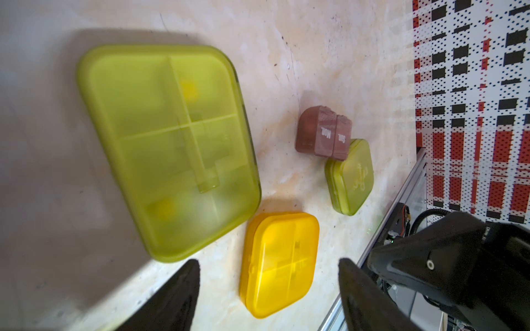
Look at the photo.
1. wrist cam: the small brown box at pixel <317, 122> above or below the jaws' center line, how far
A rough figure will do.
up by 2 inches
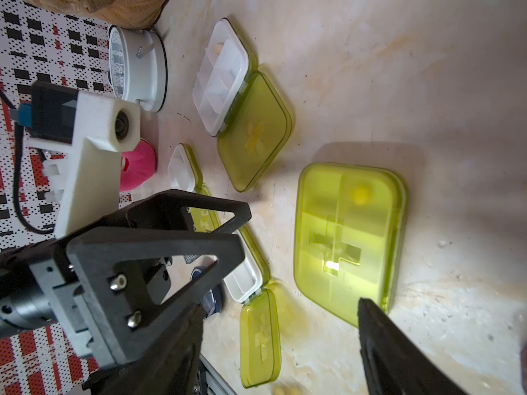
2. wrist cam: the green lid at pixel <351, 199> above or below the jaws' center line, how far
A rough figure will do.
up by 1 inch
